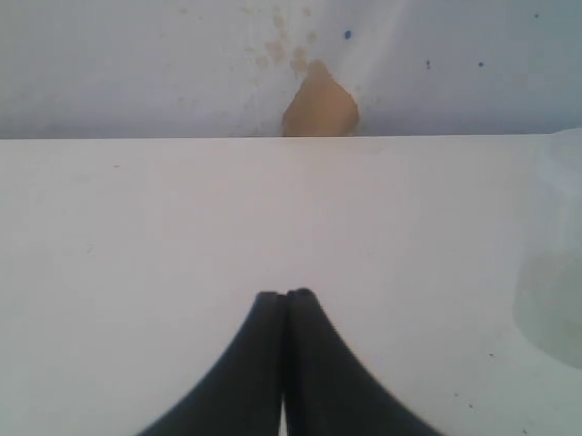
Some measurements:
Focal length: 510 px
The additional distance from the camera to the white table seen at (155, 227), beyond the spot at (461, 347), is 109 millimetres.
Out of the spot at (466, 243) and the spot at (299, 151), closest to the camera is the spot at (466, 243).
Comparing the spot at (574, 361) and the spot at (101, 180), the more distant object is the spot at (101, 180).
